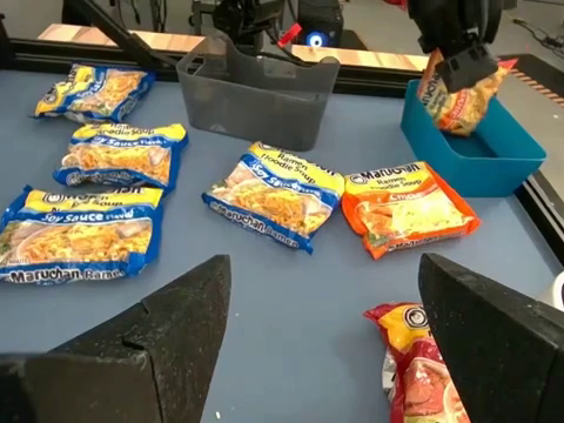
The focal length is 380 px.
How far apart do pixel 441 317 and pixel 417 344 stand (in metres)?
0.22

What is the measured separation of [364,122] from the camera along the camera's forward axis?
22.64 inches

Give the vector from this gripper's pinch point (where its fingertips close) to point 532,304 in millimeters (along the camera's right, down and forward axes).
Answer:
(35, 1, -35)

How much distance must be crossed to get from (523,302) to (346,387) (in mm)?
255

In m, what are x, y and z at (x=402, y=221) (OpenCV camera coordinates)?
(0.124, 0.010, 0.388)

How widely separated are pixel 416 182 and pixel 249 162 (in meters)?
0.19

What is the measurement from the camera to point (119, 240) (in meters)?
0.34

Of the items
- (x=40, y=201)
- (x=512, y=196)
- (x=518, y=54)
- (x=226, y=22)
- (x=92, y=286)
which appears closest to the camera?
(x=92, y=286)

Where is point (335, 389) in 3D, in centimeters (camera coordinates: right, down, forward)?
(4.2, 13.9, 29.7)

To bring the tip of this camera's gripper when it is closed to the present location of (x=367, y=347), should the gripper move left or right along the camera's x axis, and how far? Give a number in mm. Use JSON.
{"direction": "right", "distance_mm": 58}

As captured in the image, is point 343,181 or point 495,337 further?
point 343,181

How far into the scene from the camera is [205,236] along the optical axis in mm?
393

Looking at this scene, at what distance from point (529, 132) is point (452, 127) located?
209.7cm

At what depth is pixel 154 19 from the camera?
1.58 m

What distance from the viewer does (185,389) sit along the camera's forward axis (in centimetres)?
7.3

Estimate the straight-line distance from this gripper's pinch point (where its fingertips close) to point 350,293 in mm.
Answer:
263

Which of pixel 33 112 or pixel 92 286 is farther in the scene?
pixel 33 112

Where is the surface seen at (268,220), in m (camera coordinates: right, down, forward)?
(-0.013, 0.009, 0.388)

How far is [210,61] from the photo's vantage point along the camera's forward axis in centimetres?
55.0

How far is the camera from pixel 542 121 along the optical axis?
7.532ft

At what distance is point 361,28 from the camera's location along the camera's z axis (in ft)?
10.01

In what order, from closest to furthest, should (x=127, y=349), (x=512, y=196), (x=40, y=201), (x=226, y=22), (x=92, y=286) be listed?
1. (x=127, y=349)
2. (x=92, y=286)
3. (x=40, y=201)
4. (x=512, y=196)
5. (x=226, y=22)

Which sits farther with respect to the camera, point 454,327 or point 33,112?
point 33,112

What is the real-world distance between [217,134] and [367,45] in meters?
2.68

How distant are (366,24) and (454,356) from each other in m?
3.52

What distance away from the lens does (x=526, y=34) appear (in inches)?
132.64

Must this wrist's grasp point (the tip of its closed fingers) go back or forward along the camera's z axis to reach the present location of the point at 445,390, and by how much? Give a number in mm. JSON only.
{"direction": "forward", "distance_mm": 151}
